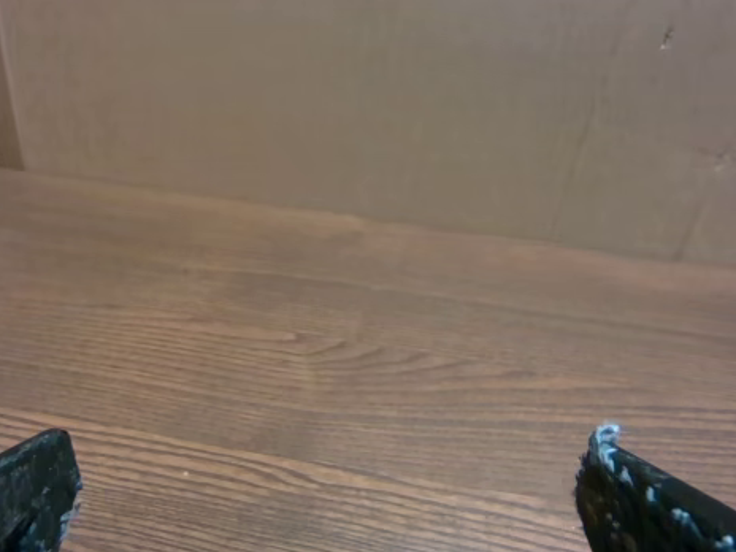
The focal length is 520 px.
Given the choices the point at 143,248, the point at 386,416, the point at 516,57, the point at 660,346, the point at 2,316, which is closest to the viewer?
the point at 386,416

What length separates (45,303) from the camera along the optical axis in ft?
1.32

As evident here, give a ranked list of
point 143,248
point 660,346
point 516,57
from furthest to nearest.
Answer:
point 516,57 → point 143,248 → point 660,346

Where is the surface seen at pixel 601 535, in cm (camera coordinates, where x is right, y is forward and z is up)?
(4.0, 9.0, -4.5)

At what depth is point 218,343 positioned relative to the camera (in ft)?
1.26

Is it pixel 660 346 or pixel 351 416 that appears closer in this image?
pixel 351 416

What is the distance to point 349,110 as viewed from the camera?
0.57 m

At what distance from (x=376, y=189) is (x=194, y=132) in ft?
0.75

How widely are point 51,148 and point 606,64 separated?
2.133 ft

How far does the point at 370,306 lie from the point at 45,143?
48.6 cm

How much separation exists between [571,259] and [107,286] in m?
0.48

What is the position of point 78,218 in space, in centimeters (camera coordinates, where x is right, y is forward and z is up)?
(-31.5, 54.0, 6.3)

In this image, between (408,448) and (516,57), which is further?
(516,57)

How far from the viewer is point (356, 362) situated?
0.39 metres

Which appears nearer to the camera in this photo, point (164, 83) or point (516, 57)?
point (516, 57)

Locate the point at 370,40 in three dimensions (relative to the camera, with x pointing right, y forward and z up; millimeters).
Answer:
(2, 540, 246)

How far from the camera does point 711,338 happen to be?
0.47 metres

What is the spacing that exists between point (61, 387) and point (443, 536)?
0.26 metres

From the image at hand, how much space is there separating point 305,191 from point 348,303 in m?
0.22

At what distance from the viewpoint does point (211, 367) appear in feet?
1.18

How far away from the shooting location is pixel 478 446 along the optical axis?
0.33m

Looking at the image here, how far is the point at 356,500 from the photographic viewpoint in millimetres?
281

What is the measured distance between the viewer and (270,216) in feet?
1.96
